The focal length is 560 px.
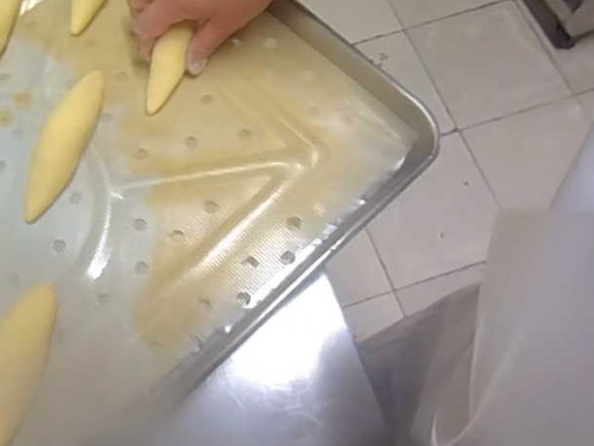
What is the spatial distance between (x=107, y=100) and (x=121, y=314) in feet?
0.585

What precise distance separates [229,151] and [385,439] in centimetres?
23.2

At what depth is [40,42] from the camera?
44.8 cm

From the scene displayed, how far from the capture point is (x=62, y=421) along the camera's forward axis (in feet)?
1.169

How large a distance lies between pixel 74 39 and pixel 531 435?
424mm

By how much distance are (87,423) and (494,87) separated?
135.5 centimetres

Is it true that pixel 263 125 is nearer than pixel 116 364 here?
No

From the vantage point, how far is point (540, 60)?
1.496 metres

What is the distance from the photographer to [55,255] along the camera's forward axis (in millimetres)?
396

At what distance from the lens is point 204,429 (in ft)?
1.210

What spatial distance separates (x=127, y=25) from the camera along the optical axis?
0.459m

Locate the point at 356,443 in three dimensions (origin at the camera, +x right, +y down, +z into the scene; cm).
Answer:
(3.5, 14.5, 39.4)

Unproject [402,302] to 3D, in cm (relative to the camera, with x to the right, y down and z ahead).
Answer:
(20.8, 16.6, 125.6)

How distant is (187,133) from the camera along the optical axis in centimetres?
44.2

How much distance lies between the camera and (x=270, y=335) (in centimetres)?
40.9

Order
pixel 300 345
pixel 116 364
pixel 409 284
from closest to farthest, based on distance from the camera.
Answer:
pixel 116 364
pixel 300 345
pixel 409 284

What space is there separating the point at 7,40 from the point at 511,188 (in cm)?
118.0

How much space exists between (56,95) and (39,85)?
0.061 feet

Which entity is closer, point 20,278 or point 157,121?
point 20,278

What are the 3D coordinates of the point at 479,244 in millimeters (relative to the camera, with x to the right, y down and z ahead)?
(378, 44, 1318)

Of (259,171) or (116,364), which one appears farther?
(259,171)

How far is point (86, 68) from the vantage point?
0.447m

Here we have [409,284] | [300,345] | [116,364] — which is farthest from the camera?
[409,284]
